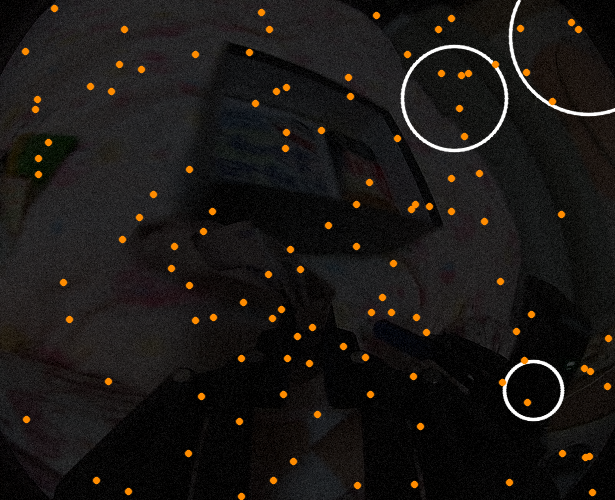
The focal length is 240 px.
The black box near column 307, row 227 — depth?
approx. 0.202 m
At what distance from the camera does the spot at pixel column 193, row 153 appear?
approx. 0.228 m
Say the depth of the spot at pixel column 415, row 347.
approx. 0.156 m
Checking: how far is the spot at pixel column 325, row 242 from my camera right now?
approx. 0.244 m
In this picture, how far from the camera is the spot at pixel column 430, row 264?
approx. 0.337 m
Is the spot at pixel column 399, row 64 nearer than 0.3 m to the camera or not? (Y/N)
N
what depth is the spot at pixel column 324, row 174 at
approx. 0.282 m
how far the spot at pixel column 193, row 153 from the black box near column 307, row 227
approx. 0.157 m
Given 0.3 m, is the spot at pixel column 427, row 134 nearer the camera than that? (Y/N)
N
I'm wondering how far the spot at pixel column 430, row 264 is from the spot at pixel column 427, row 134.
approx. 0.322 m
